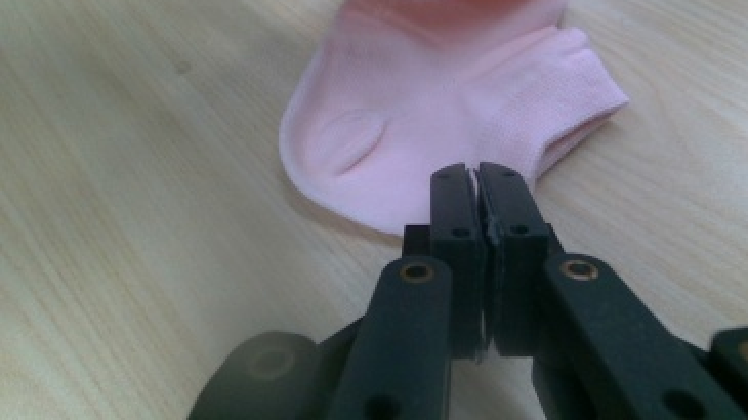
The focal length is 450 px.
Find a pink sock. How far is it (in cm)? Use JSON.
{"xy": [447, 80], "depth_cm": 14.0}
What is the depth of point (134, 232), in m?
0.124
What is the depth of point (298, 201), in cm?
12.6
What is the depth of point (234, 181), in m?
0.132
